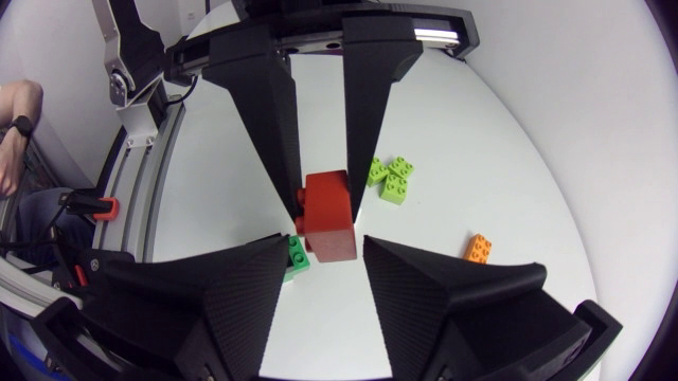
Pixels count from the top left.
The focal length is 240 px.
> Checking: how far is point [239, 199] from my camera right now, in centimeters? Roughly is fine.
29 cm
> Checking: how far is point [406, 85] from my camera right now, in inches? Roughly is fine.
21 in
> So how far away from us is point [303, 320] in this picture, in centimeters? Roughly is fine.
22 cm
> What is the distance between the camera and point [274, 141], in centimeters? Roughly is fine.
9 cm
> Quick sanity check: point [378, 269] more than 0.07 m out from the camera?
Yep
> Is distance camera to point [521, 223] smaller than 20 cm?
Nope
